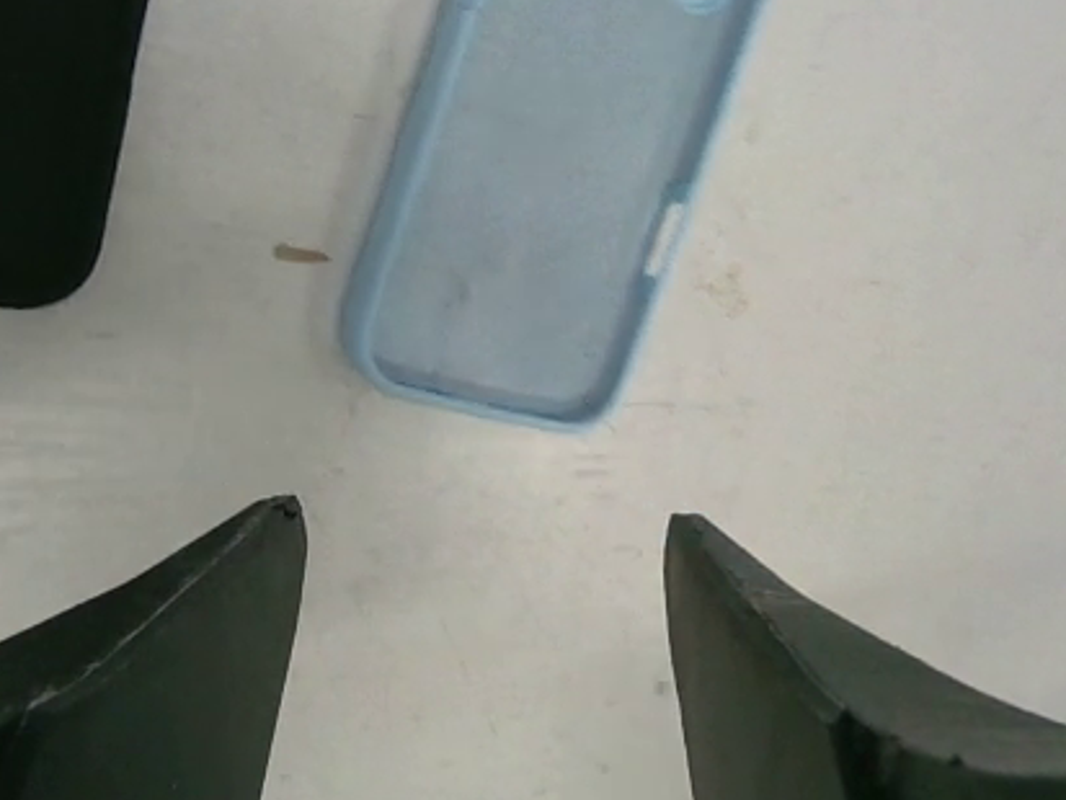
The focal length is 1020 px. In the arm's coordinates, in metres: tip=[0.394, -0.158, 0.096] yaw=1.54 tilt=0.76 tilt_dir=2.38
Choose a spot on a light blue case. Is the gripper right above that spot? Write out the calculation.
Light blue case: pixel (574, 81)
Spot straight below the gripper: (279, 376)
Gap right in the image ≈ 0.074 m
Gap up in the image ≈ 0.060 m
Image right, in the arm's axes = (cos(yaw), sin(yaw)) = (cos(1.54), sin(1.54)) = (0.031, 1.000)
Image up, in the arm's axes = (-sin(yaw), cos(yaw)) = (-1.000, 0.031)
Move = gap right × image right + gap up × image up = 0.074 × (0.031, 1.000) + 0.060 × (-1.000, 0.031) = (-0.058, 0.076) m
Target = tip + move = (0.394, -0.158) + (-0.058, 0.076) = (0.336, -0.082) m
Distance to move = √((-0.058)² + 0.076²) = 0.096 m
Lined up (within 0.02 m)? 0.096 ≥ 0.02, so no
